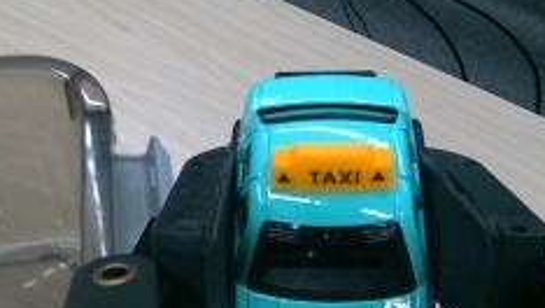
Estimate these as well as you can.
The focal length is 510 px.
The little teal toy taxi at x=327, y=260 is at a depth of 84 millimeters.
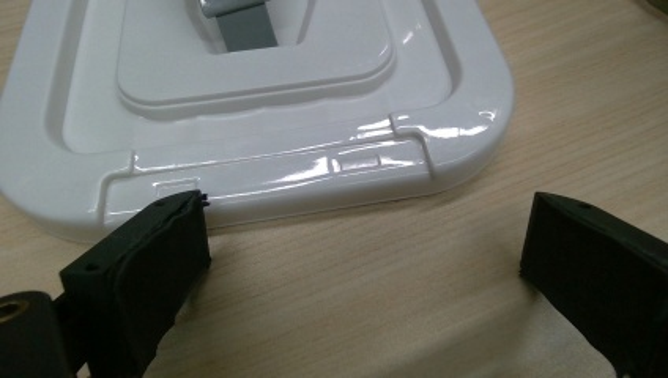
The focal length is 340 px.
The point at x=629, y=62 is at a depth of 132 millimeters.
